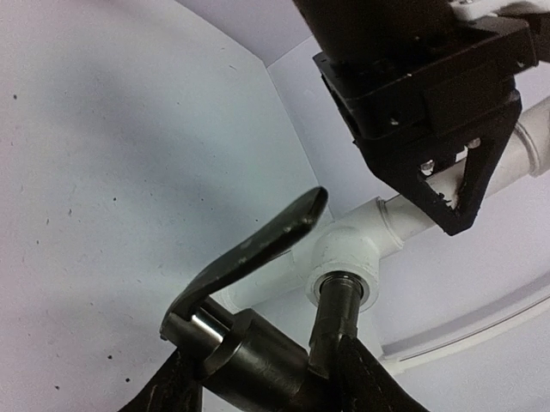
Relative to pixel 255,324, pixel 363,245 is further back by 6.4 cm.
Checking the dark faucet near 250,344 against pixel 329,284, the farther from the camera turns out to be pixel 329,284.
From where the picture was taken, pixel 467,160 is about 11.1 cm away.
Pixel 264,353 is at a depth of 7.9 cm.
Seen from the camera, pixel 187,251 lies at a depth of 26.5 cm.
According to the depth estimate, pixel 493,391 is 41.2 cm from the camera.
